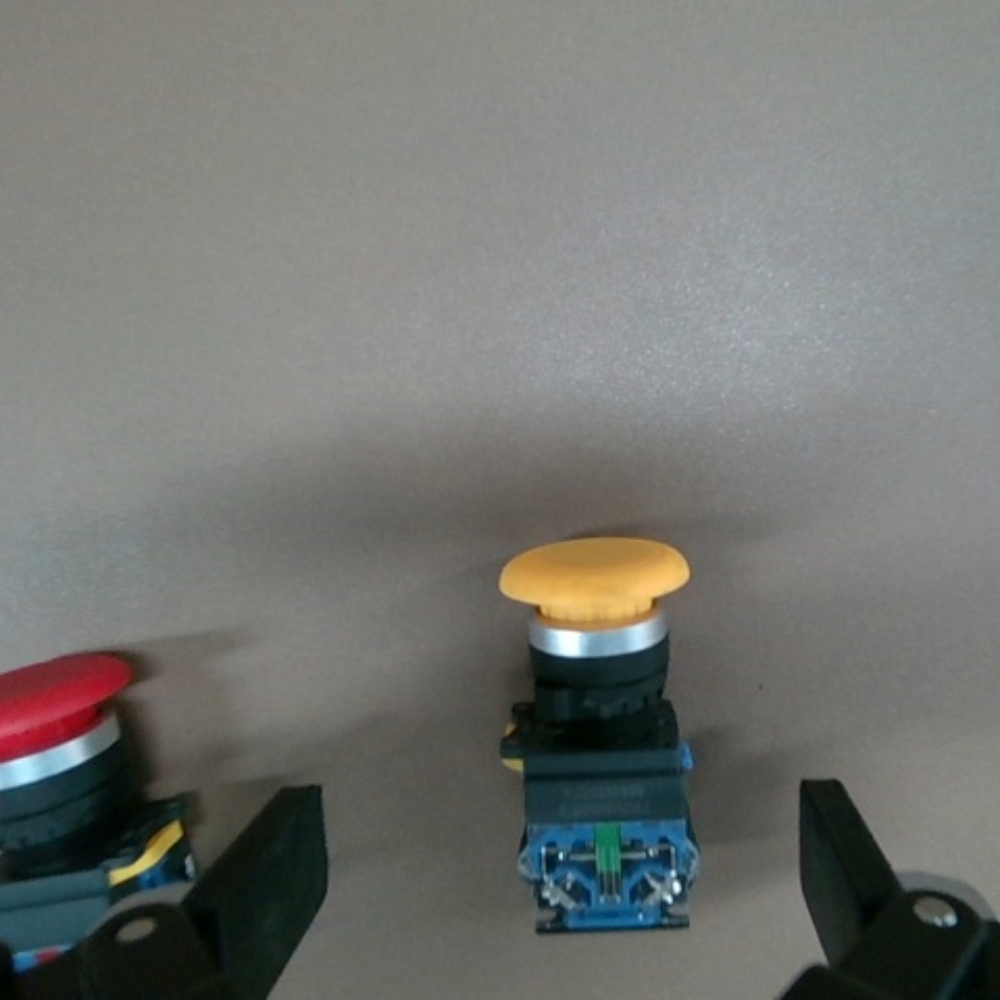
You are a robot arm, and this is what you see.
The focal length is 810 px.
The estimated length of the yellow button at pixel (584, 582) is 0.04 m.
The z-distance from the camera to the red-capped button at pixel (30, 709) is 0.17 m.
